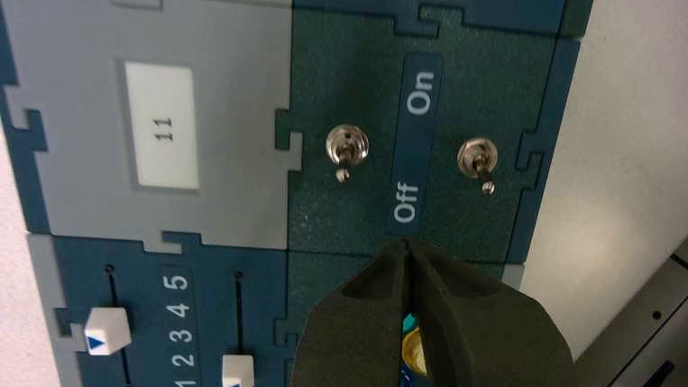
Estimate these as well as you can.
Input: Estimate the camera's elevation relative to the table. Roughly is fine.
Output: 10 inches
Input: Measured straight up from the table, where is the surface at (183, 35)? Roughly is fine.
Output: 3 inches
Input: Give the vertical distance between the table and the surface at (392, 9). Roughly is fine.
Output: 3 inches
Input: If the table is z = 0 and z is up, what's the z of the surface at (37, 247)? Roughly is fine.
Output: 3 inches
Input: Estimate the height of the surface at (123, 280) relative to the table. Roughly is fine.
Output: 3 inches
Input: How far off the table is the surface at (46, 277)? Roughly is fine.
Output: 3 inches
